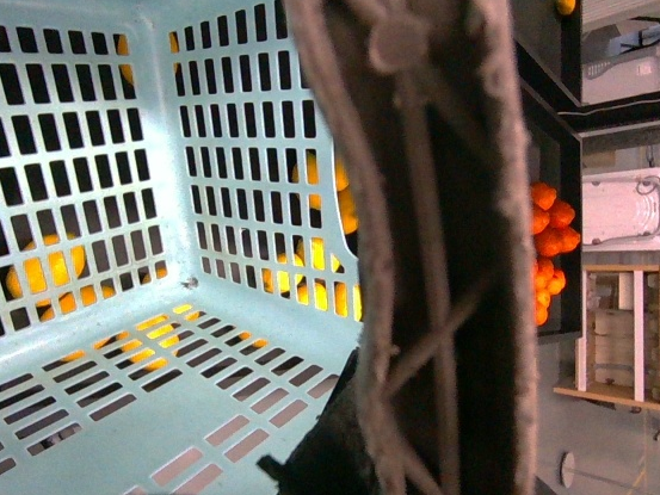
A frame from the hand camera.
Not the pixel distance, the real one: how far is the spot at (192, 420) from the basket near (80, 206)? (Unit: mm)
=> 148mm
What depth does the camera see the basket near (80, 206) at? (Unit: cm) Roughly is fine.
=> 30cm
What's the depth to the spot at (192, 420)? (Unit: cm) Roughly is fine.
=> 26cm
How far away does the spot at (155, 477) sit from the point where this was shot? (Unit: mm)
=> 222mm
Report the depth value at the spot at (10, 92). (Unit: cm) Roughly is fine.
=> 27cm
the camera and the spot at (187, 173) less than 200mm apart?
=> no
